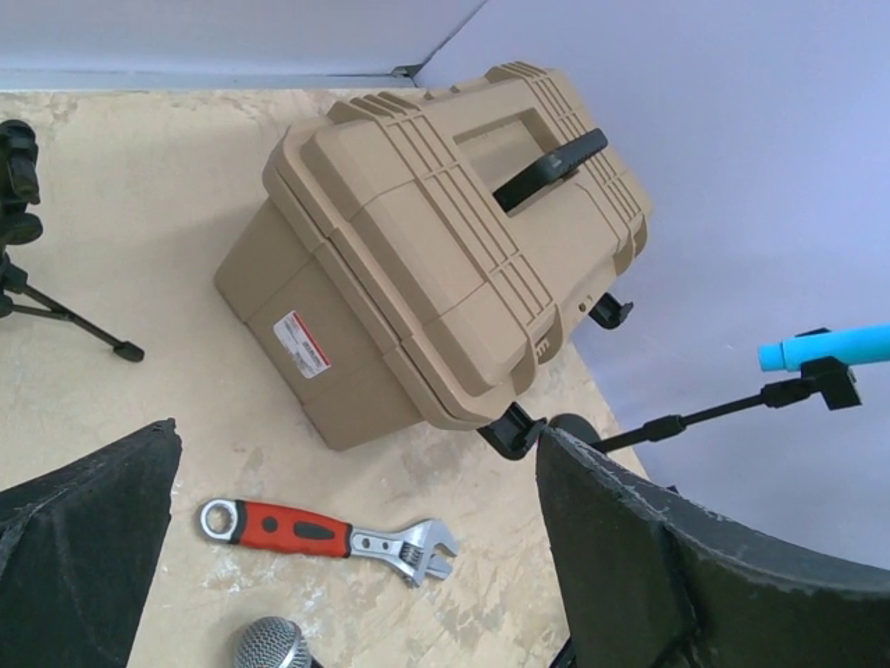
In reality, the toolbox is 24.8 centimeters wide.
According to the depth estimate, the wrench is 48.1 centimeters from the camera.
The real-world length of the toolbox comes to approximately 35.4 centimeters.
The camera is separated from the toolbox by 39.6 centimeters.
